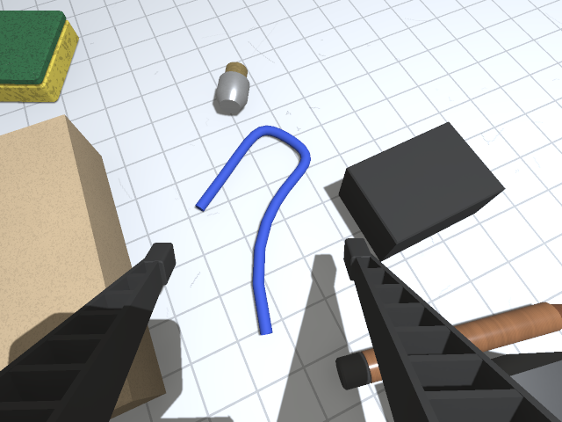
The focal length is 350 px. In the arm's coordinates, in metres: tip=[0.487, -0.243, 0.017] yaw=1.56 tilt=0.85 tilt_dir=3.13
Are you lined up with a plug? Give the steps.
Plug: at (233, 88)
Spot straight below the gripper: (263, 267)
Gap right in the picture ≈ -0.017 m
Gap up in the picture ≈ 0.116 m
Picture right, in the arm's axes = (cos(yaw), sin(yaw)) = (cos(1.56), sin(1.56)) = (0.011, 1.000)
Picture up, in the arm's axes = (-sin(yaw), cos(yaw)) = (-1.000, 0.011)
Move = gap right * picture right + gap up * picture up = -0.017 * (0.011, 1.000) + 0.116 * (-1.000, 0.011) = (-0.116, -0.016) m
Goal = tip + move = (0.487, -0.243) + (-0.116, -0.016) = (0.371, -0.259) m
Distance to move = sqrt((-0.116)^2 + (-0.016)^2) = 0.117 m
Lined up (within 0.02 m)? 0.117 >= 0.02, so no
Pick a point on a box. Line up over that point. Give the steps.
Box: at (416, 190)
Spot straight below the gripper: (263, 267)
Gap right in the picture ≈ 0.083 m
Gap up in the picture ≈ 0.031 m
Picture right, in the arm's axes = (cos(yaw), sin(yaw)) = (cos(1.56), sin(1.56)) = (0.011, 1.000)
Picture up, in the arm's axes = (-sin(yaw), cos(yaw)) = (-1.000, 0.011)
Move = gap right * picture right + gap up * picture up = 0.083 * (0.011, 1.000) + 0.031 * (-1.000, 0.011) = (-0.030, 0.083) m
Goal = tip + move = (0.487, -0.243) + (-0.030, 0.083) = (0.457, -0.160) m
Distance to move = sqrt((-0.030)^2 + 0.083^2) = 0.088 m
Lined up already (within 0.02 m)? 0.088 >= 0.02, so no
